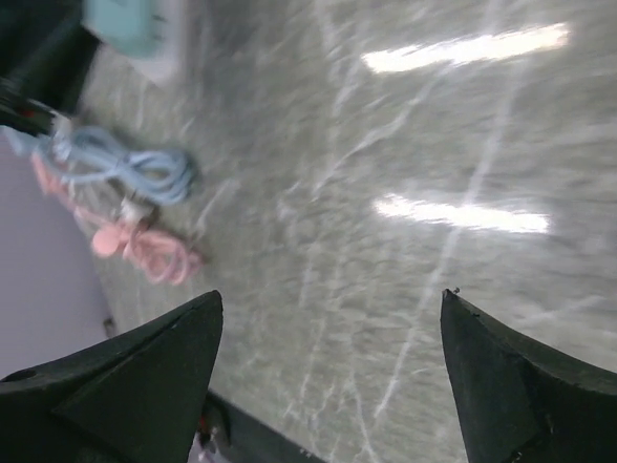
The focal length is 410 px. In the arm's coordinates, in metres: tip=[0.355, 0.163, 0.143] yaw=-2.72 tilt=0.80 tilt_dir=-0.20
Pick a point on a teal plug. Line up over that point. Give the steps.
Teal plug: pixel (124, 23)
Where the gripper would land: (480, 209)
Offset right in the image ≈ -0.204 m
Offset up in the image ≈ 0.100 m
Image right, in the arm's axes = (cos(yaw), sin(yaw)) = (cos(-2.72), sin(-2.72)) = (-0.912, -0.409)
Image up, in the arm's axes = (-sin(yaw), cos(yaw)) = (0.409, -0.912)
Move = offset right * image right + offset up * image up = -0.204 * (-0.912, -0.409) + 0.100 * (0.409, -0.912) = (0.227, -0.008) m
Target = tip + move = (0.355, 0.163) + (0.227, -0.008) = (0.582, 0.155) m
Length of the move = sqrt(0.227^2 + (-0.008)^2) = 0.227 m
Lined up before the move (within 0.02 m)? 0.227 >= 0.02, so no
